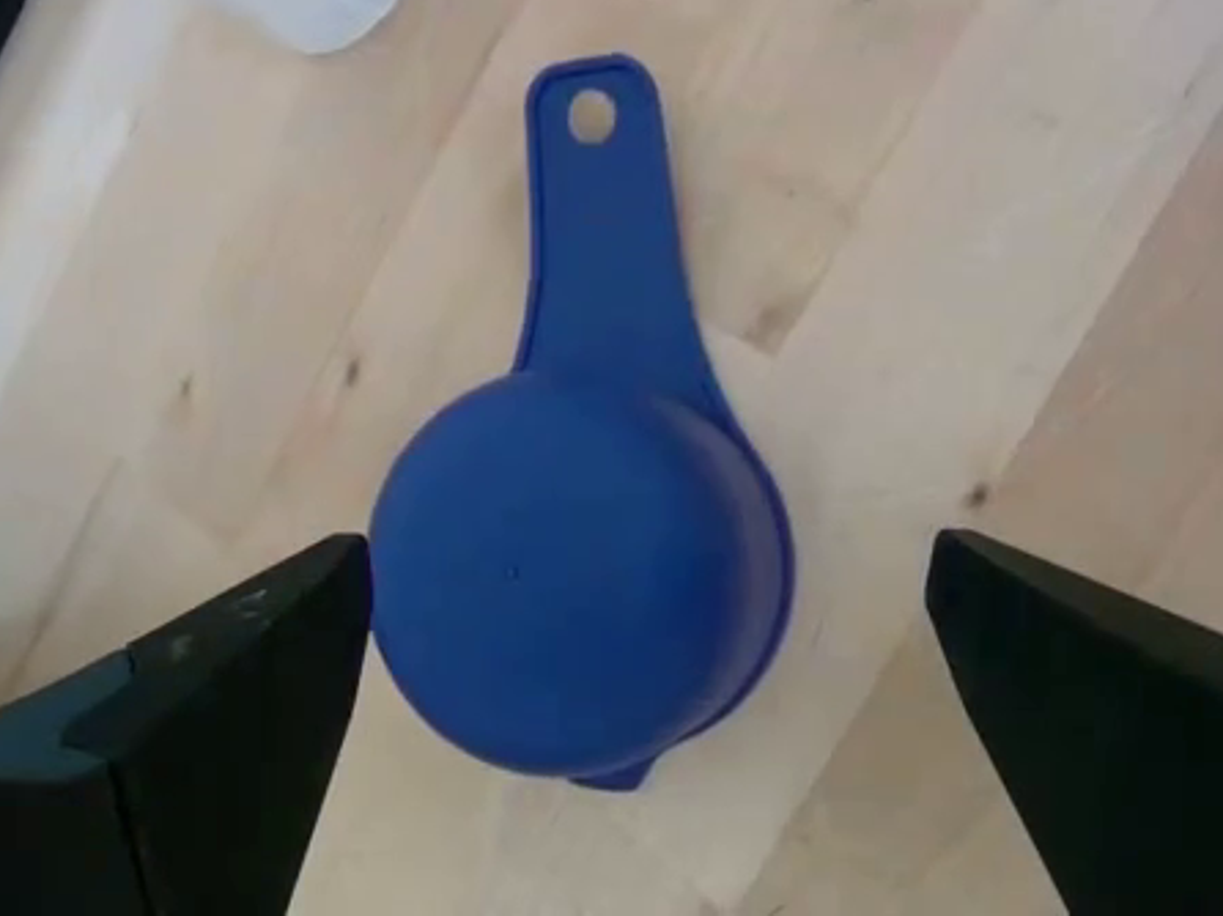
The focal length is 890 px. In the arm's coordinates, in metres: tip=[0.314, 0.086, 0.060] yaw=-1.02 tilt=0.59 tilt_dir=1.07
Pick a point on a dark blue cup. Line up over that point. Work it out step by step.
Dark blue cup: pixel (579, 574)
Spot straight below the gripper: (707, 582)
Error right in the image ≈ -0.020 m
Error up in the image ≈ 0.002 m
Image right, in the arm's axes = (cos(yaw), sin(yaw)) = (cos(-1.02), sin(-1.02)) = (0.523, -0.852)
Image up, in the arm's axes = (-sin(yaw), cos(yaw)) = (0.852, 0.523)
Move = error right × image right + error up × image up = -0.020 × (0.523, -0.852) + 0.002 × (0.852, 0.523) = (-0.009, 0.018) m
New position = tip + move = (0.314, 0.086) + (-0.009, 0.018) = (0.305, 0.104) m
Length of the move = √((-0.009)² + 0.018²) = 0.02012 m
Lined up to begin with (within 0.02 m)? 0.02012 ≥ 0.02, so no
